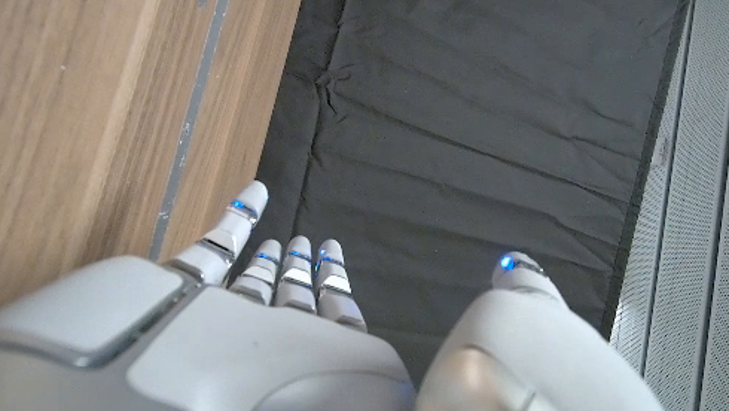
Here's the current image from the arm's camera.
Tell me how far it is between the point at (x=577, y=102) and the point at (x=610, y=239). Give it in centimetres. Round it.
About 30 centimetres
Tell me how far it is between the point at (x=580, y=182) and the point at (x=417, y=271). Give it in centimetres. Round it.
About 43 centimetres
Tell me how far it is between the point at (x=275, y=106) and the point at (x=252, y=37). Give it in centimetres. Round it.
About 26 centimetres
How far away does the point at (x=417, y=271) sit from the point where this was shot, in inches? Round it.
About 26 inches
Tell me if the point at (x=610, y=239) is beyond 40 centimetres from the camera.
Yes
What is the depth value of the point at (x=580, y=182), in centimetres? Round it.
About 76 centimetres
